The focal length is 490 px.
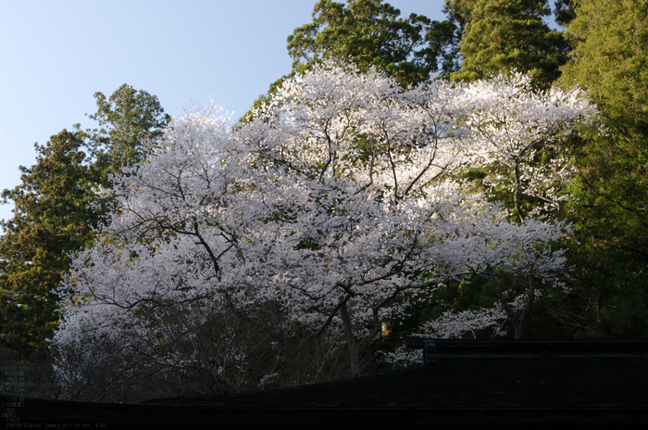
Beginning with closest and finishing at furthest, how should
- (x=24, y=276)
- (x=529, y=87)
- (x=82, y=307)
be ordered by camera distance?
(x=82, y=307) < (x=529, y=87) < (x=24, y=276)

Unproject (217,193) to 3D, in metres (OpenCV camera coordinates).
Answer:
(-2.84, -0.58, 13.06)

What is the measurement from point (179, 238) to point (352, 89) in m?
7.23

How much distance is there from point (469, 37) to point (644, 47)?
9.90 m

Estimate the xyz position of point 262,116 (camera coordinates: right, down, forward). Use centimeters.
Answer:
(-194, -311, 1553)

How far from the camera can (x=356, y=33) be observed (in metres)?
28.0

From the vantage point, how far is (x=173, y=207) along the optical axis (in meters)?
13.1

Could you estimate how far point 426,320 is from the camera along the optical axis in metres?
17.0

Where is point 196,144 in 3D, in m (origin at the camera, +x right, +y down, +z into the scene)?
(-3.36, -1.87, 13.00)

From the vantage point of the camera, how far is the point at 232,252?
13945 millimetres

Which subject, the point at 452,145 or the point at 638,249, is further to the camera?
the point at 452,145

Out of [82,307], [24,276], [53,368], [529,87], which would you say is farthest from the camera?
[24,276]

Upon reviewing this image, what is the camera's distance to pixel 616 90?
16312 mm

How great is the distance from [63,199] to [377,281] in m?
20.4

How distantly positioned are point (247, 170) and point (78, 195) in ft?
59.1

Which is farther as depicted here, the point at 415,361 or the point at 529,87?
the point at 529,87

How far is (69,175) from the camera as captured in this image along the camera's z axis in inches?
1074

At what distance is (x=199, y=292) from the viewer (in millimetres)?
11656

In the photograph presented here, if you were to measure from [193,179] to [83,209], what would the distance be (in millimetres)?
16856

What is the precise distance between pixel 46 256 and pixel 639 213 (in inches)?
981

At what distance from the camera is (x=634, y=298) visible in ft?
39.4

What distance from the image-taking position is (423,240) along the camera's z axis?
13.7m

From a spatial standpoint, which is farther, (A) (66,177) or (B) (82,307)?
(A) (66,177)
